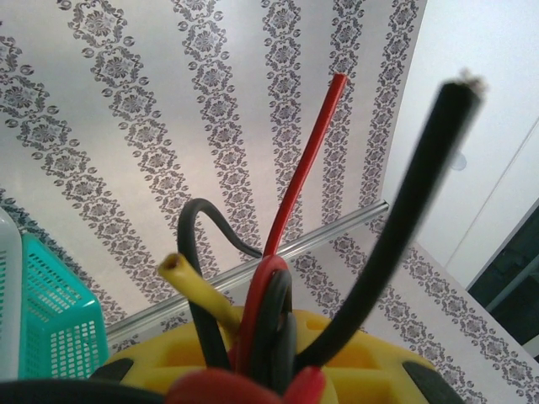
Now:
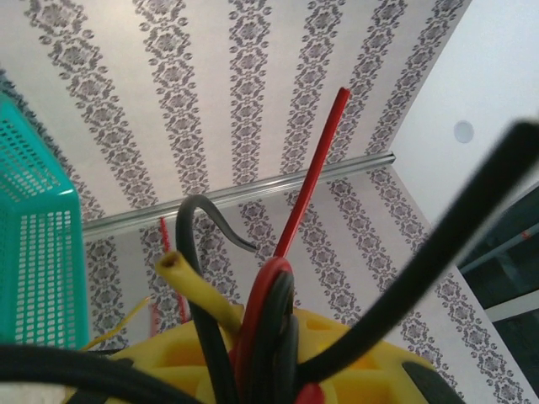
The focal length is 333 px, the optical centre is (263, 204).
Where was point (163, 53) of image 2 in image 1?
[156, 169]
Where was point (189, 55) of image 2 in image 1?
[178, 165]
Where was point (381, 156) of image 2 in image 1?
[375, 206]
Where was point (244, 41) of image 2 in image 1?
[222, 144]
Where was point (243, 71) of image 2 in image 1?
[227, 166]
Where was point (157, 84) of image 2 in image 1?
[155, 194]
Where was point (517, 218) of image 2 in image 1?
[538, 231]
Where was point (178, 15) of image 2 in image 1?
[162, 139]
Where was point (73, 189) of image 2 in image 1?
[95, 300]
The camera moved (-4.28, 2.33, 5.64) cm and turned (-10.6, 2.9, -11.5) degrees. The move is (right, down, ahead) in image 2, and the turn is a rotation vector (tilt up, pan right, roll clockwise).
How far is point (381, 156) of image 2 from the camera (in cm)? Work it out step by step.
Same point in image 1: (375, 206)
Lens distortion: small
With the camera's turn undone = (375, 206) rotated by (10.6, -2.9, 11.5) degrees = (361, 165)
Shift in x = 361 − 381 = -20 px
Pixels from centre = 361 − 263 = 98 px
Depth = (focal length × move right − pixels from centre × move ahead) ÷ shift = (333 × (-4.28) − 98 × 5.64) ÷ (-20) = (-1425.24 − 552.72) ÷ (-20) = -1977.96 ÷ (-20) = 98.9 cm
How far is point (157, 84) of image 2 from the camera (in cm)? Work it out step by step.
Same point in image 1: (155, 194)
Lens distortion: small
With the camera's turn undone = (155, 194) rotated by (10.6, -2.9, 11.5) degrees = (143, 107)
Shift in y = 107 − 84 = 23 px
Pixels from centre = 107 − 204 = -97 px
Depth = (focal length × move down − pixels from centre × move ahead) ÷ shift = (333 × 2.33 − (-97) × 5.64) ÷ 23 = (775.89 − (-547.08)) ÷ 23 = 1322.97 ÷ 23 = 57.5 cm
